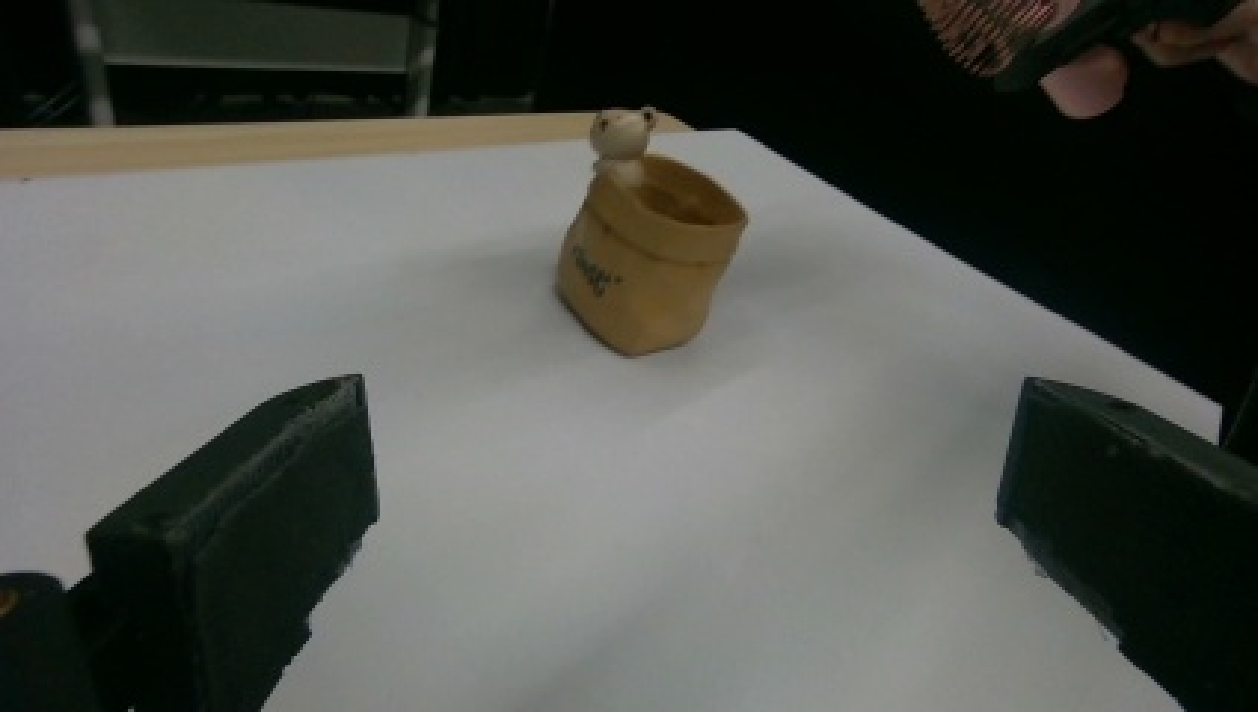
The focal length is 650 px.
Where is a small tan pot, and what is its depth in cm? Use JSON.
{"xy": [654, 235], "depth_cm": 28.4}
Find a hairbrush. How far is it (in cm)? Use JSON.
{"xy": [1010, 37], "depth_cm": 24.4}
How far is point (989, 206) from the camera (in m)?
1.100
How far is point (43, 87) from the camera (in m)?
1.297
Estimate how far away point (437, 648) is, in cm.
18.9
